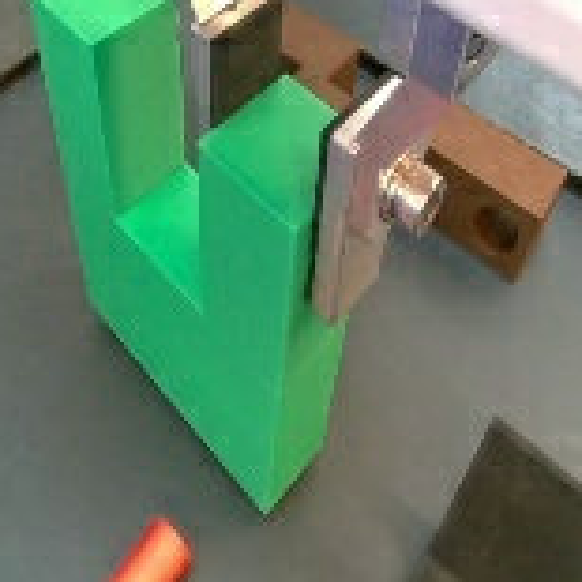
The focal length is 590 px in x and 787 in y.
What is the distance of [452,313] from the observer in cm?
25.7

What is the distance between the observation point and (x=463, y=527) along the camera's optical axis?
18.8cm

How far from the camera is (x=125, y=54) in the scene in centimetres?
17.4

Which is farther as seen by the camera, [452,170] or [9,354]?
[452,170]

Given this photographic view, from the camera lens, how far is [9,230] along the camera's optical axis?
0.259m

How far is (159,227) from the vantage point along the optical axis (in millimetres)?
198

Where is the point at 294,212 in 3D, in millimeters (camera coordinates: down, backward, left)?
(-13, -136, -1)

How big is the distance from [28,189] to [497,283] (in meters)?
0.219

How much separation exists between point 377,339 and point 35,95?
206 millimetres

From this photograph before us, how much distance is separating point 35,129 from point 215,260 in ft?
0.598

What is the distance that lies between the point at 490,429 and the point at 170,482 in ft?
0.353

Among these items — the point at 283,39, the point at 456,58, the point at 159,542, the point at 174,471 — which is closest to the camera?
the point at 456,58

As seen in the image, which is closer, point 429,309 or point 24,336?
point 24,336

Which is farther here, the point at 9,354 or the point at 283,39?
the point at 283,39

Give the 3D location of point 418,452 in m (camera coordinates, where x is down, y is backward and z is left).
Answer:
(0.045, -0.220, -0.047)

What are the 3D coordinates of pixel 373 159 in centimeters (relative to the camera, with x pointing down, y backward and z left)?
(-2.0, -12.2, -1.7)

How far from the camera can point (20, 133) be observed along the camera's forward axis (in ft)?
0.965

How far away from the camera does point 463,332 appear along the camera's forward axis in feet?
0.827

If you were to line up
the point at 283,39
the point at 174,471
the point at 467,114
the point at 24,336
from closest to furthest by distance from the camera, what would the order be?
the point at 174,471 < the point at 24,336 < the point at 467,114 < the point at 283,39

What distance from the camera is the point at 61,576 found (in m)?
0.183

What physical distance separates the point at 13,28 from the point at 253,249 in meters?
0.240

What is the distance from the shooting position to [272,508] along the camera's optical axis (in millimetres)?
198

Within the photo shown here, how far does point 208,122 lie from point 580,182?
0.220 meters
